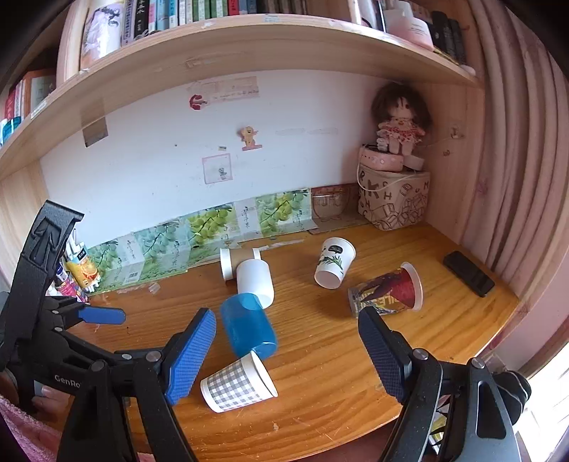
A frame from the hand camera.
If the black phone is struck on the side facing away from the grey checked paper cup at (238, 386), which way does it get knocked from the camera's view, left or right?
Answer: left
Would it be a mistake to describe the grey checked paper cup at (238, 386) as being to the left of the doll in this photo?
Answer: no
Would the claim 'the dark printed cup at (386, 293) sits to the left of the blue plastic cup at (249, 325) from the camera's view' be accurate?
Answer: no
If this photo were cut into a left photo and a right photo, which one, right or left, would the black phone mostly be missing from?
Answer: left
Wiping the photo from its right edge toward its left edge, which gets reached sooner, the dark printed cup at (386, 293) or the blue plastic cup at (249, 325)?
Answer: the dark printed cup
Nudging the doll so it sits further from the image's vertical centre line means moving it which way, right or left?
Answer: right
